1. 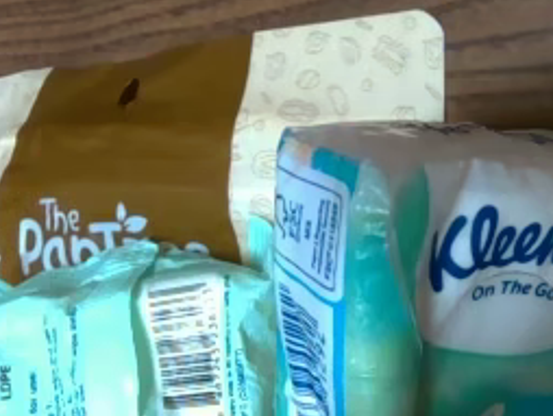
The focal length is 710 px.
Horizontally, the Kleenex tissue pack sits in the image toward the right.
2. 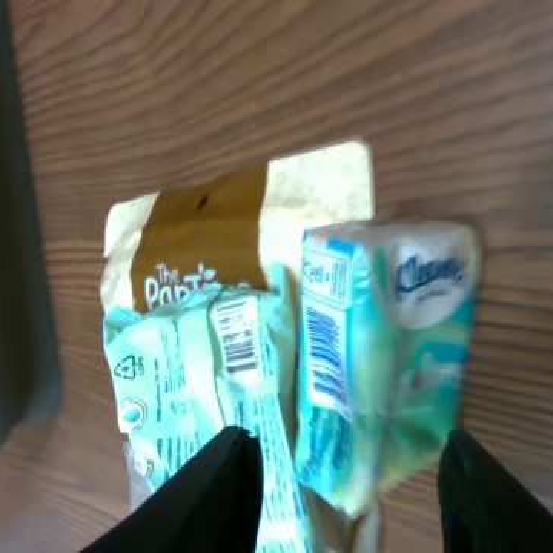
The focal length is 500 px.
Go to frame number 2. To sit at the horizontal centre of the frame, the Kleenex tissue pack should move left.
